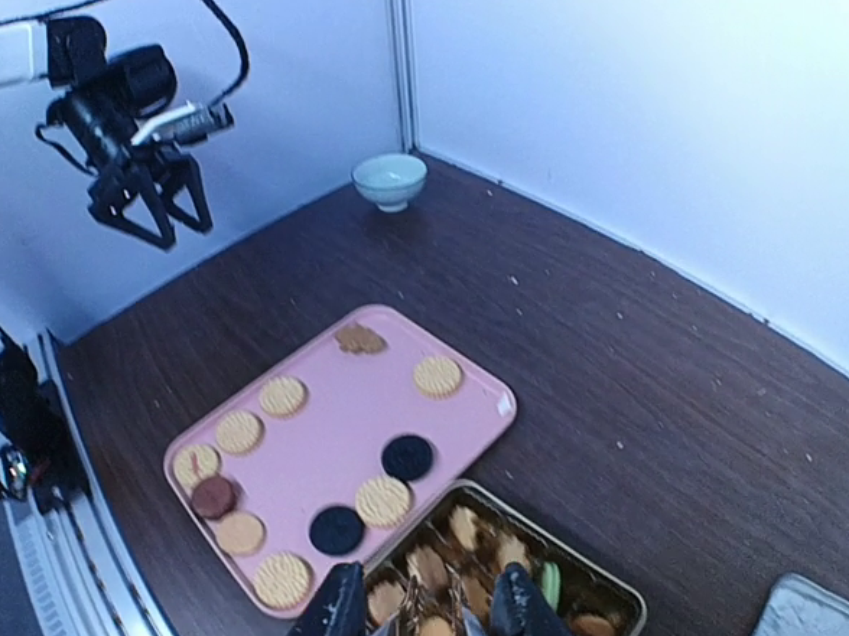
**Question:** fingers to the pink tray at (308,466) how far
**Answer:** 364mm from the fingertips.

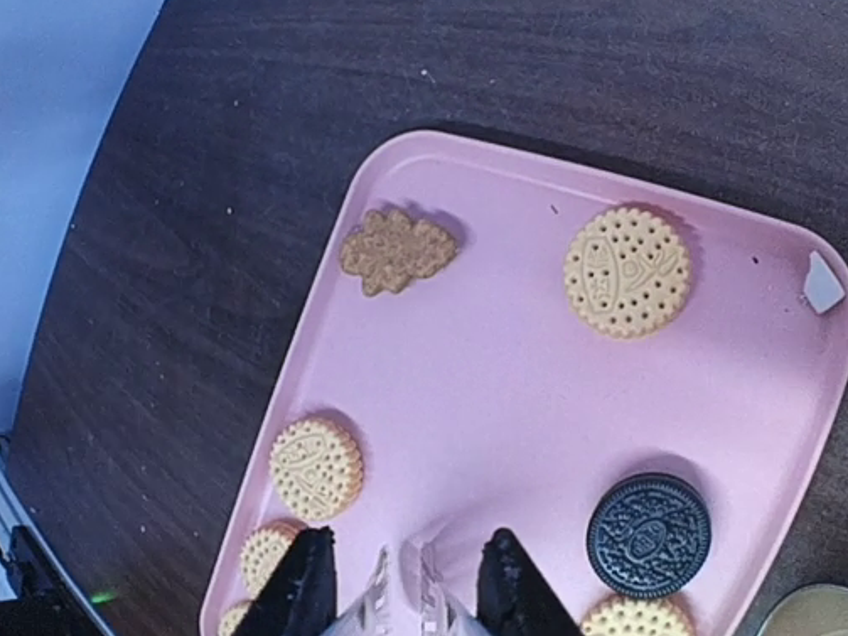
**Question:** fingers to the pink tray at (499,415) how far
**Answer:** 132mm from the fingertips.

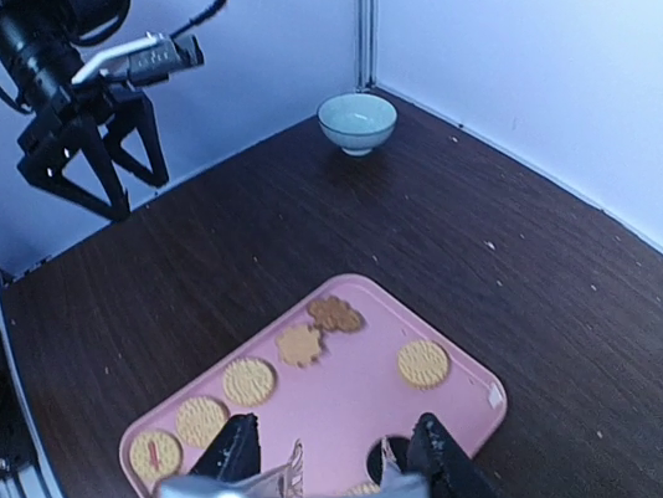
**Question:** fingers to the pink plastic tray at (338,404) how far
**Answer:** 283mm from the fingertips.

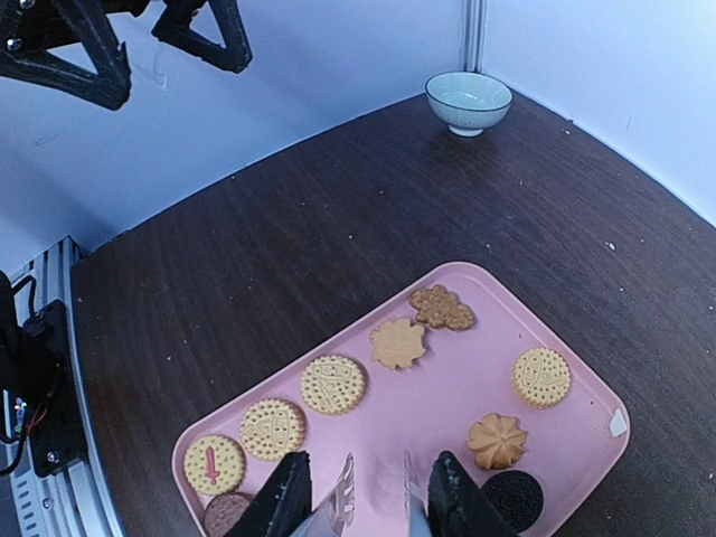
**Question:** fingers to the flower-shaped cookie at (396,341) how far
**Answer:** 195mm from the fingertips.

